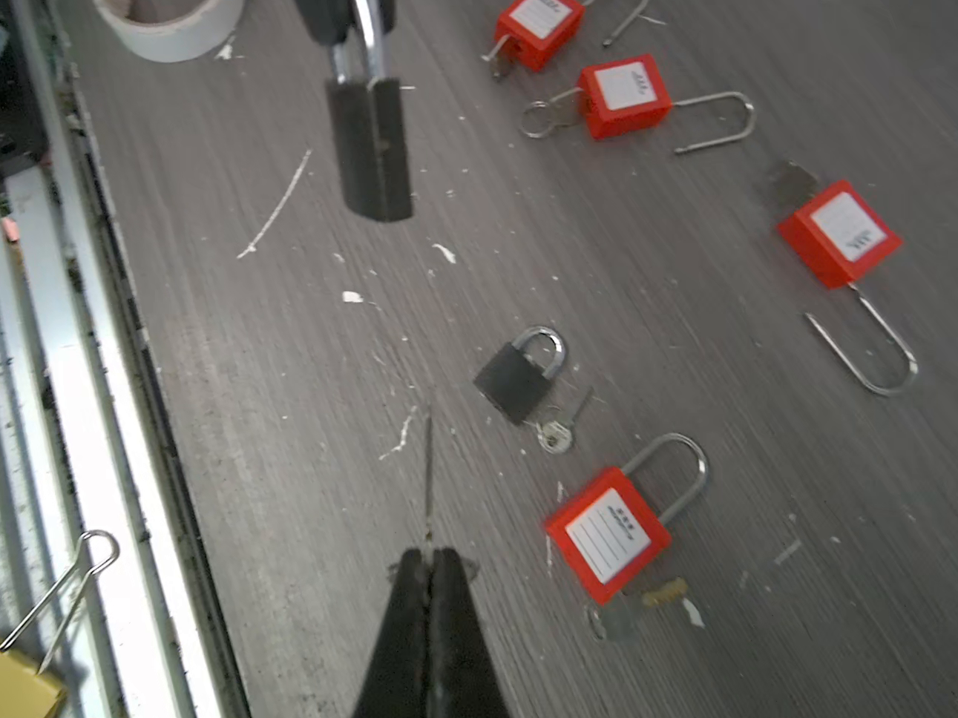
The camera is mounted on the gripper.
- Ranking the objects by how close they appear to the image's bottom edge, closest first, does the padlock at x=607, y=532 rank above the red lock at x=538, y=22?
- yes
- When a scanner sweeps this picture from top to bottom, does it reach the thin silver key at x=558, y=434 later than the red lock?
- yes
